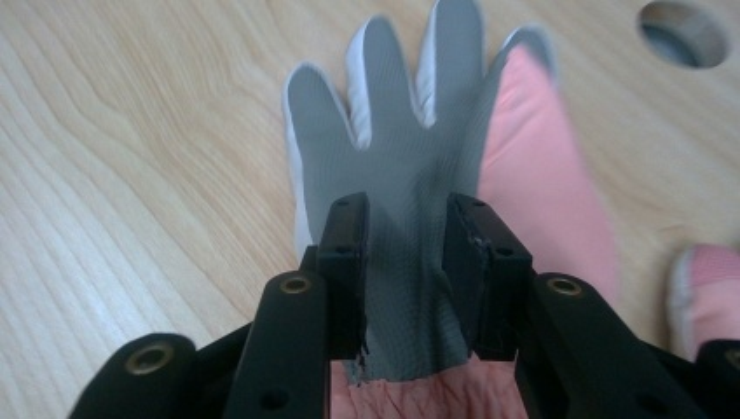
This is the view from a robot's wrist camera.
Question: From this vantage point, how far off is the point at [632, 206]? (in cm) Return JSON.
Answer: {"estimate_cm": 16.6}

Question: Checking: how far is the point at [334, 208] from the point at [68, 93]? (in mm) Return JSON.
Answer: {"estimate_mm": 154}

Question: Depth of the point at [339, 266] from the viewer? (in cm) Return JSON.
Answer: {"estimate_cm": 7.3}

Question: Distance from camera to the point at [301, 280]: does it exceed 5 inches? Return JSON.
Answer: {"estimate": false}

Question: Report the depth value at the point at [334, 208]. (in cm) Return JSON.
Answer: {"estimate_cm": 9.3}

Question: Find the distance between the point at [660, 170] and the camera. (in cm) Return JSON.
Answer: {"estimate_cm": 17.3}

